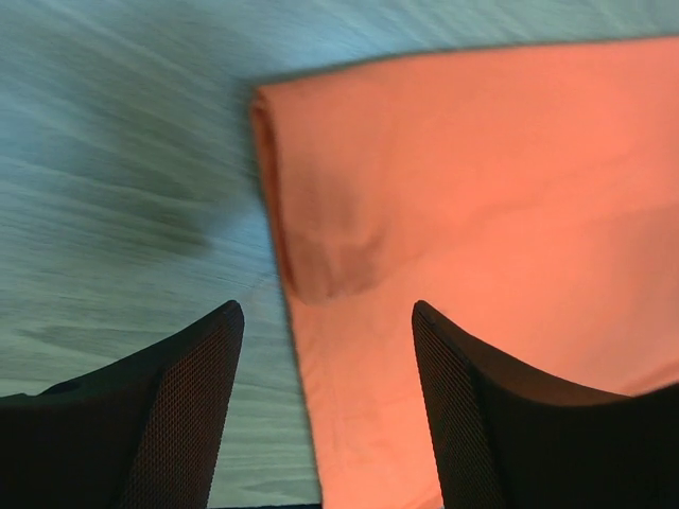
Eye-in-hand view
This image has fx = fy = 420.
Roughly how far is the point at (230, 121) from the point at (406, 458) in the actual scene? Answer in a sentence.
Answer: Measured point to point, the point at (230, 121) and the point at (406, 458) are 26.2cm apart.
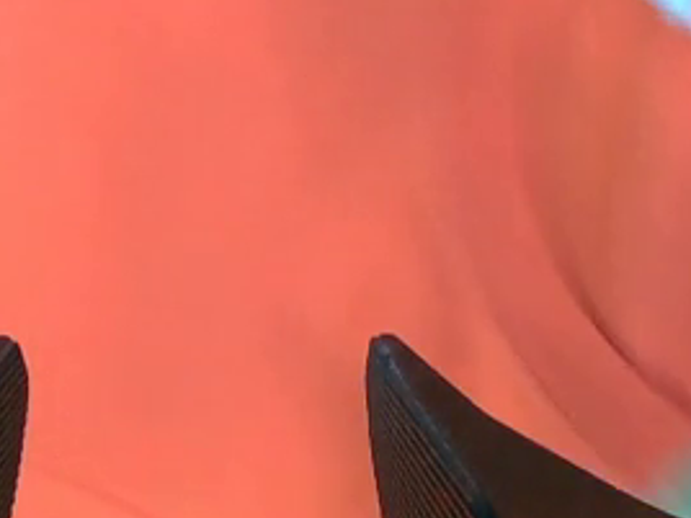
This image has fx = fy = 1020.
Roughly how far is the point at (305, 328) from the point at (344, 318) in the actual scene? Answer in a sentence.
Answer: Measured point to point, the point at (305, 328) and the point at (344, 318) are 1.0cm apart.
